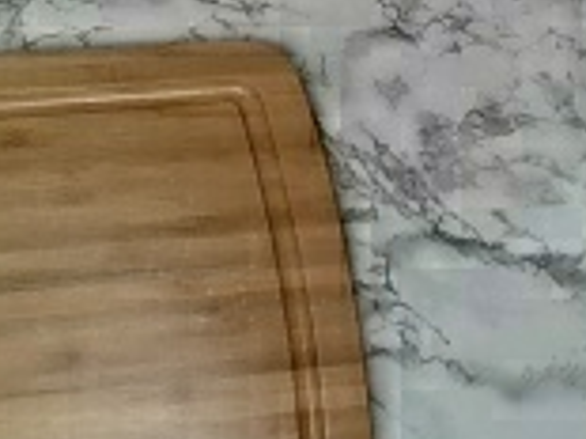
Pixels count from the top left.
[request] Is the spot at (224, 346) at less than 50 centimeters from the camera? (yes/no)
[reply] Yes
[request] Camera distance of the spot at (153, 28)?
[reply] Approximately 45.1 centimeters
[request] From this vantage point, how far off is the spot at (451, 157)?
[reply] Approximately 44.9 centimeters
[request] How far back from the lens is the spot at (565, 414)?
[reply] Approximately 44.0 centimeters
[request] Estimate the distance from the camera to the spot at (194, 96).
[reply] Approximately 43.1 centimeters
